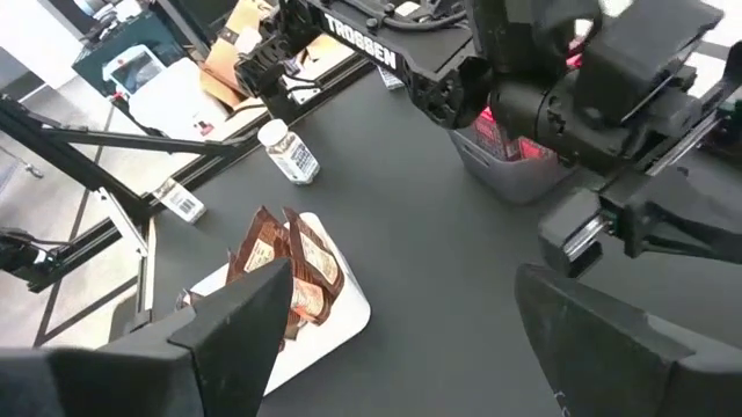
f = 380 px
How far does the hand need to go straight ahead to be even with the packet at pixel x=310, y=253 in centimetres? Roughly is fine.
about 25 cm
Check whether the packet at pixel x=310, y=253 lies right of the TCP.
no
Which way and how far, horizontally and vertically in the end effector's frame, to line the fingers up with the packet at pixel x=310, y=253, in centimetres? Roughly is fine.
left 7 cm; down 12 cm
